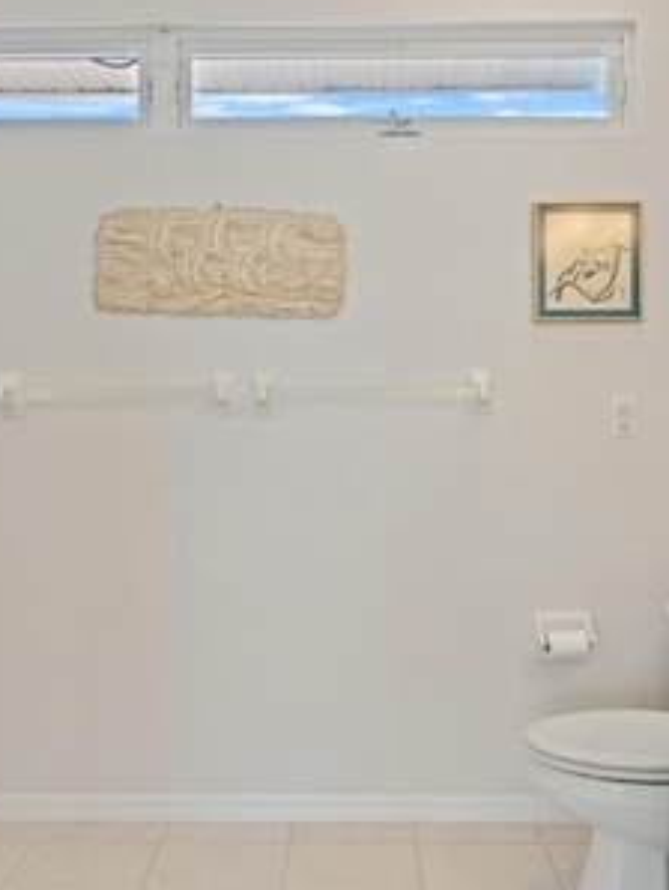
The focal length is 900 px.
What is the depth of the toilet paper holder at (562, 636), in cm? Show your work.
Opposite edges: (534, 635), (597, 635)
Actual size: about 16.6 cm
Apparent size = 597 - 534 = 63 px
Depth = focal length * actual size / apparent size = 900 * 16.6 / 63 = 237.1 cm
